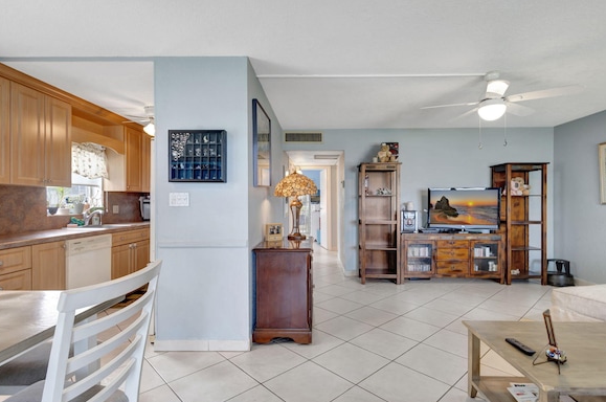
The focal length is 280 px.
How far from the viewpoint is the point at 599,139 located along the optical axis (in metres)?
3.79

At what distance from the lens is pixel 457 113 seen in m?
3.91

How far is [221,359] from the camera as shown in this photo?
7.24ft

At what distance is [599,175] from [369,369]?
4.33 m

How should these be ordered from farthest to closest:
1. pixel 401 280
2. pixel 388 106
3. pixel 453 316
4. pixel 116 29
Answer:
pixel 401 280 → pixel 388 106 → pixel 453 316 → pixel 116 29

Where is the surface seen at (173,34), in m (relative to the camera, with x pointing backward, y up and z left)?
(-2.10, 1.22, 0.95)

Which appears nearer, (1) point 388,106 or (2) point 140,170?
(1) point 388,106

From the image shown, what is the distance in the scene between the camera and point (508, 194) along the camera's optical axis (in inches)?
167

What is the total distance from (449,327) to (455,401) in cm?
117

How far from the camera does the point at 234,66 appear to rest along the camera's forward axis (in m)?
2.39

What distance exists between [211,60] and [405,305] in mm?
3343

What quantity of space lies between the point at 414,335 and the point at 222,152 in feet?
7.84

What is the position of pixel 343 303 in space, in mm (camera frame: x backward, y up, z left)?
(-3484, -1285, -518)

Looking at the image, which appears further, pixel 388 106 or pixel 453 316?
pixel 388 106

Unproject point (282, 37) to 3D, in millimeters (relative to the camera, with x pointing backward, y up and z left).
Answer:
(-2113, 1221, 153)

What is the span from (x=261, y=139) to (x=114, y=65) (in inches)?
54.9

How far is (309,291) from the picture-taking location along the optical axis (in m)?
2.47

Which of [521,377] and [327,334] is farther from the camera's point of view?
[327,334]

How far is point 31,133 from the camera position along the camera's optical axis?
9.32ft

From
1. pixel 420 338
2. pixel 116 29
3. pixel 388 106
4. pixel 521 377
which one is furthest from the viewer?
pixel 388 106

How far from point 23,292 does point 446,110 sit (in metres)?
4.37

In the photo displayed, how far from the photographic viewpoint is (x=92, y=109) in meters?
3.56

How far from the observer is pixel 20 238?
102 inches
